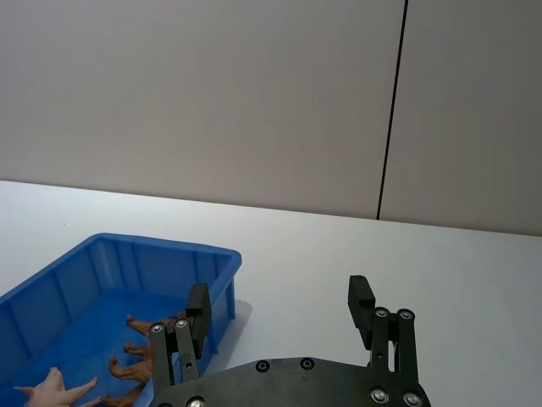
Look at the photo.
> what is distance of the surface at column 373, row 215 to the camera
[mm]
The depth is 562 millimeters.
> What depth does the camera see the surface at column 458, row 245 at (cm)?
I'd say 48.1 centimeters.
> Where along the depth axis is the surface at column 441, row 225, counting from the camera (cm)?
Depth: 53.6 centimeters.
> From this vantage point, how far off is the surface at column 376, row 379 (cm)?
9.6 centimeters.
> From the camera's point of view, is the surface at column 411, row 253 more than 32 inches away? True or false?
false
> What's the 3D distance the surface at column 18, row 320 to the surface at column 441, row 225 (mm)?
Estimated: 559 millimeters.
